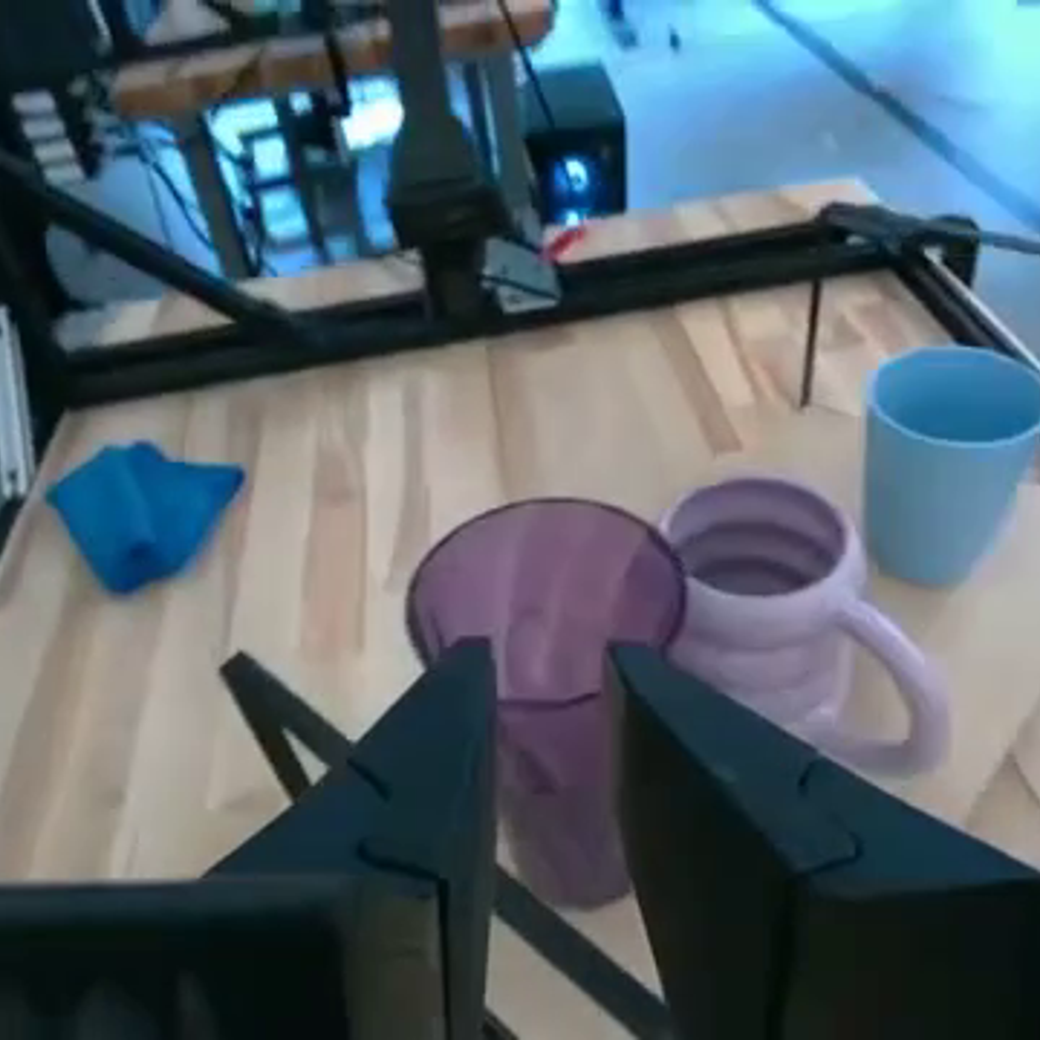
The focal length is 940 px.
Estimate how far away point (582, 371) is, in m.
0.745
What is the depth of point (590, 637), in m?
0.331
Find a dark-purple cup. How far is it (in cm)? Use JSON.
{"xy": [553, 576], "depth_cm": 32.6}
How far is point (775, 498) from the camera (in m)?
0.399
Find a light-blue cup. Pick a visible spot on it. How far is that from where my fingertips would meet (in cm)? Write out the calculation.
Where the fingertips would meet: pixel (573, 677), depth ≈ 10.9 cm
Light-blue cup: pixel (963, 405), depth ≈ 46.3 cm
Ahead = object depth - fingertip depth = 46.3 - 10.9 = 35.4 cm
Right of the fingertips ≈ 22.8 cm
Down from the fingertips ≈ -7.4 cm
Distance = √(ahead² + right² + down²) = √(35.4² + 22.8² + (-7.4)²) = 42.8 cm
